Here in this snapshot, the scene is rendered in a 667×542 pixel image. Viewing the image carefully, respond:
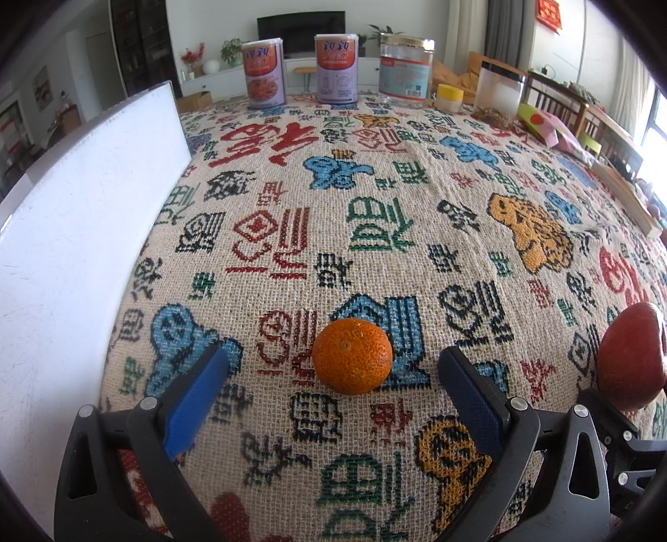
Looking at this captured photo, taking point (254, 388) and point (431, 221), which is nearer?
point (254, 388)

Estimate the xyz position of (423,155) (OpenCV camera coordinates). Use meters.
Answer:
(0.092, -0.119, 0.223)

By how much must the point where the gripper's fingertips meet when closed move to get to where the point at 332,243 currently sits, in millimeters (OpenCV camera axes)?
(1, -54, 25)

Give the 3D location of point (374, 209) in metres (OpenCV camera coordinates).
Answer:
(0.031, -0.047, 0.175)

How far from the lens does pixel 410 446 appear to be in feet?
0.286

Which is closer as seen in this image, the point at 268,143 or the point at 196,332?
the point at 196,332

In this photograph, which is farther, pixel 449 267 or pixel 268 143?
pixel 268 143

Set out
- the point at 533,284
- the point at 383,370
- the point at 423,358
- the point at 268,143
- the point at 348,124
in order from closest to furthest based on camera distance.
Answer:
the point at 383,370 < the point at 423,358 < the point at 533,284 < the point at 268,143 < the point at 348,124

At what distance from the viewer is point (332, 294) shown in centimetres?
13.4

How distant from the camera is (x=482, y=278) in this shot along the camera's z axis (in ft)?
0.446

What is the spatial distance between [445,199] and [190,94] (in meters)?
3.069

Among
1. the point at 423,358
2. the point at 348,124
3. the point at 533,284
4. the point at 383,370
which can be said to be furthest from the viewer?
the point at 348,124

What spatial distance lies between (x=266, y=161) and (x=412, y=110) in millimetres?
264

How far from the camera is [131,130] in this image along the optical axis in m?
0.127

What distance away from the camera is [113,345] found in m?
0.112

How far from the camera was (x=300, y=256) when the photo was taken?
151mm

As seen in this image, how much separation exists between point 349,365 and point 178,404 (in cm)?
6.1

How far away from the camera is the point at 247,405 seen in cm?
9.9

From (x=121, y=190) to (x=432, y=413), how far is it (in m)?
0.228

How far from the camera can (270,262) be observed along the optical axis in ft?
0.486

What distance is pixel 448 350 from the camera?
0.327ft

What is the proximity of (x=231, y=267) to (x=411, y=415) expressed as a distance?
12.5 centimetres

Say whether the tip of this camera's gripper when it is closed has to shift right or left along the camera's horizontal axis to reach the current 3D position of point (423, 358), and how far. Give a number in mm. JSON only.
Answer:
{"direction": "right", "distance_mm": 44}

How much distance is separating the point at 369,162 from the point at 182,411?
226 mm

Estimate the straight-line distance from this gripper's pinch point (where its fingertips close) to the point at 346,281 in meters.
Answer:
0.034

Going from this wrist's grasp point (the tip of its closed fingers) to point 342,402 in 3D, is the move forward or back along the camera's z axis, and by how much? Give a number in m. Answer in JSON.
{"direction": "back", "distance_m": 0.030}

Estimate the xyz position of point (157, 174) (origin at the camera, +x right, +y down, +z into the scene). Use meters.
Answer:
(-0.150, -0.089, 0.175)
